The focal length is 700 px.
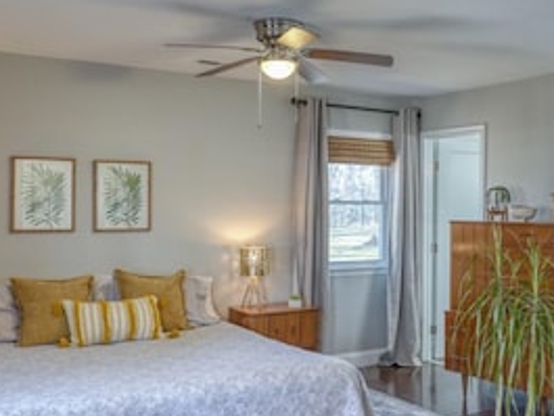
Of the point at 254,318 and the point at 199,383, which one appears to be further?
the point at 254,318

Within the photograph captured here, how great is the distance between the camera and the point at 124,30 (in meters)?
4.32

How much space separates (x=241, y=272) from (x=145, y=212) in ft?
2.98

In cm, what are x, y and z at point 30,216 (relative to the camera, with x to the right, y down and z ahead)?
(-170, 6, 518)

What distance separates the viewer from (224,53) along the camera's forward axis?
15.9 ft

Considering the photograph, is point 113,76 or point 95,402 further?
point 113,76

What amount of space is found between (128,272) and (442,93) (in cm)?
316

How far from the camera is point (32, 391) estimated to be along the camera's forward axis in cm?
340

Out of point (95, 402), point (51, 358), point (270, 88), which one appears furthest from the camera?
point (270, 88)

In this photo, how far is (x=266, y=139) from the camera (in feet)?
19.8

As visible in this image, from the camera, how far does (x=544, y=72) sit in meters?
5.21

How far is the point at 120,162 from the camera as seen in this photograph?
5.44 metres

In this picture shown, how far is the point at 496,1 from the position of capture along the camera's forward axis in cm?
344

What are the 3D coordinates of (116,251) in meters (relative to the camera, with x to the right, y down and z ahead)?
(-1.17, 0.33, 5.44)

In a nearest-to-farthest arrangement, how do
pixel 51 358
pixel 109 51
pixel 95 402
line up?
pixel 95 402, pixel 51 358, pixel 109 51

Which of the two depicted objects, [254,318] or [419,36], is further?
[254,318]

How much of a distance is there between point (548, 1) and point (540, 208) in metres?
2.33

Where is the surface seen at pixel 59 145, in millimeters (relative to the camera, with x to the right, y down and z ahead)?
(-1532, -453, 5277)

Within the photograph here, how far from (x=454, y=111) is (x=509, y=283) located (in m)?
3.60

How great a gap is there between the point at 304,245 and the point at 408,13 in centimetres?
270

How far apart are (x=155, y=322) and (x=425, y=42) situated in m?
2.54

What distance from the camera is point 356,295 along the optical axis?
6.48 metres

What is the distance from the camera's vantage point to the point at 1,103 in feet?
16.7
